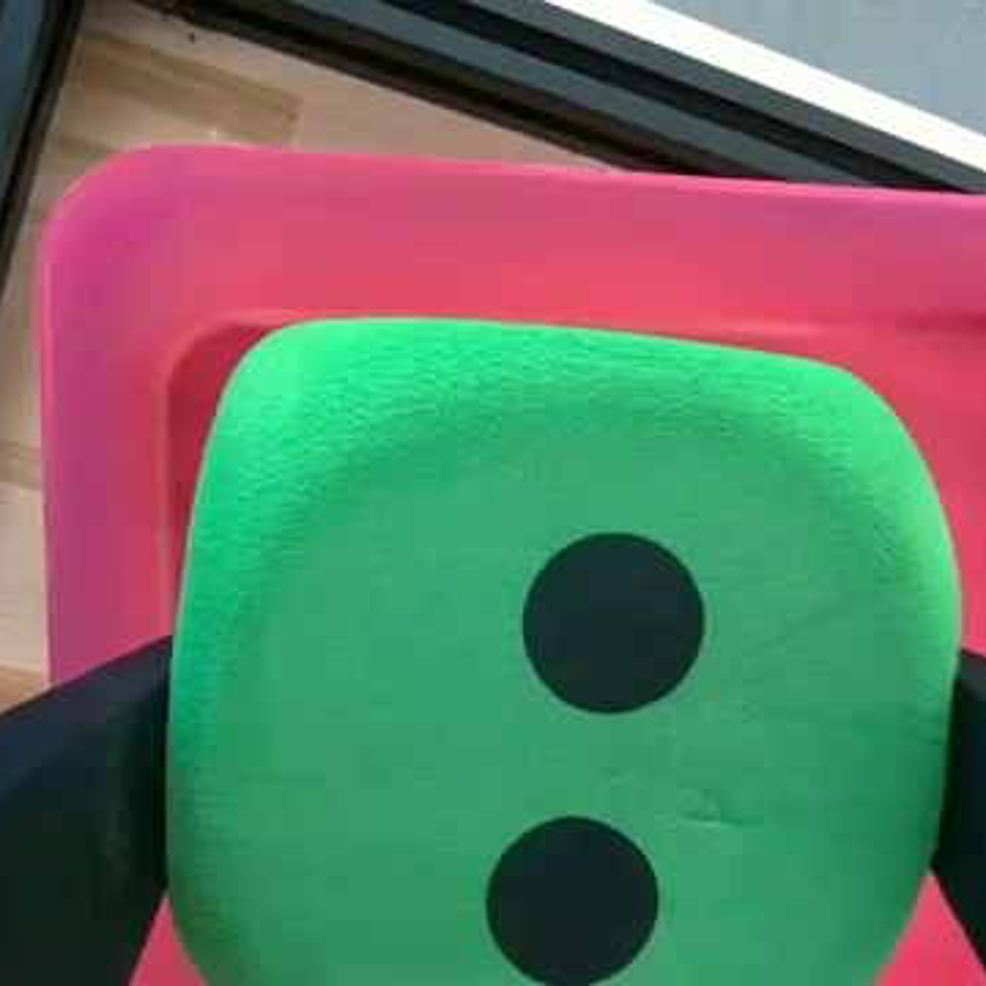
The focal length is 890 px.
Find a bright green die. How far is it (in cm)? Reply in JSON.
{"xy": [568, 631], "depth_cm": 8.4}
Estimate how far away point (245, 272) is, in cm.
17.5
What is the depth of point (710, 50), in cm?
20.4
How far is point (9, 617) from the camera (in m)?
0.178
